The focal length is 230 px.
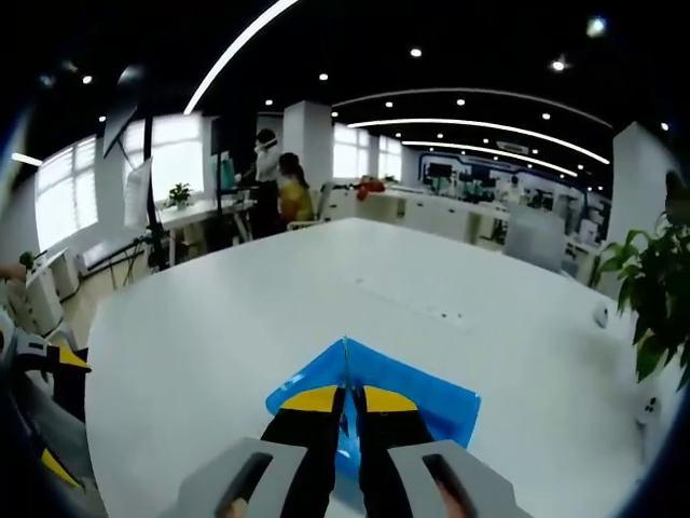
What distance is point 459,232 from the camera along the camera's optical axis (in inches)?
90.46

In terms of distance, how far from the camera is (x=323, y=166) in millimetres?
3986

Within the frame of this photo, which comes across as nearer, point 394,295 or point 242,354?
point 242,354

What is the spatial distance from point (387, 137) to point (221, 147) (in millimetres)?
5346

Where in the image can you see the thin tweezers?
[345, 363]

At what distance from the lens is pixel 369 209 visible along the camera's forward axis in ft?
10.315

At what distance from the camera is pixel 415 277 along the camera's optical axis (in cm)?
53.3

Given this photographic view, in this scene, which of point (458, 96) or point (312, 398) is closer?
point (312, 398)

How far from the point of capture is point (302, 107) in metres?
3.112

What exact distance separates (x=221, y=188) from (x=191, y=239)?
1.485 meters

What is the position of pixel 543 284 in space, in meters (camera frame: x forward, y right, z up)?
(0.520, 0.614, -0.028)

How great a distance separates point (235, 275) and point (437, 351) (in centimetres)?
47.2

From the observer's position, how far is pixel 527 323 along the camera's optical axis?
35.3cm

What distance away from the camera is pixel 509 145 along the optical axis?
3689 mm

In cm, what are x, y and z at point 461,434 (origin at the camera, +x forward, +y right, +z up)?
(14.5, 9.9, -13.9)

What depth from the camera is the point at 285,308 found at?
15.84 inches

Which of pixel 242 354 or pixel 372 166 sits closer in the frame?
pixel 242 354

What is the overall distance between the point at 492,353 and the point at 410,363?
0.466 feet
